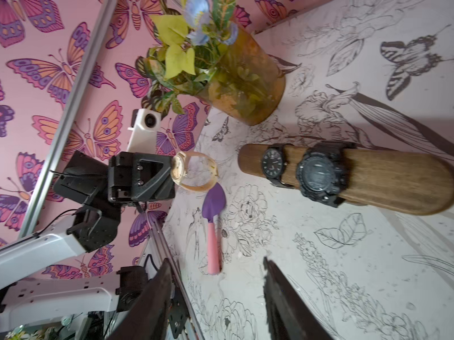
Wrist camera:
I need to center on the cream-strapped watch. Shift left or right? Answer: Should be left.
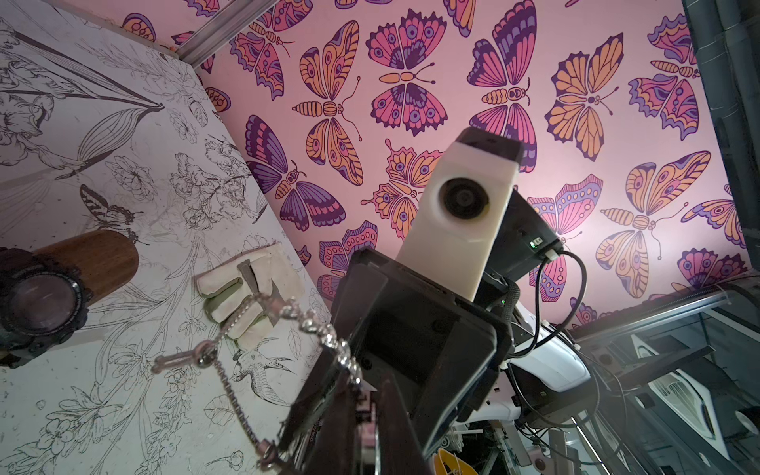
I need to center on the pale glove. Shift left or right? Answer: Should be left.
